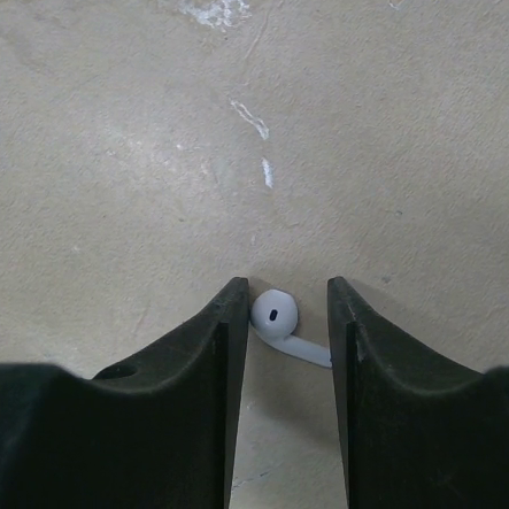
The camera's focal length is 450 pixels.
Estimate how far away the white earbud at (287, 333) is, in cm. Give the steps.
Physical size ≈ 2.7 cm
Edge pixels: (261, 294), (305, 360)
Apparent size = √((305 - 261)² + (360 - 294)²) = 79 px
Distance from the camera = focal length × physical size / apparent size = 450 × 2.7 / 79 = 15.4 cm
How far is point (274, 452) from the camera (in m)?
0.157
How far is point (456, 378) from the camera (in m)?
0.069
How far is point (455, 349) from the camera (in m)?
0.152
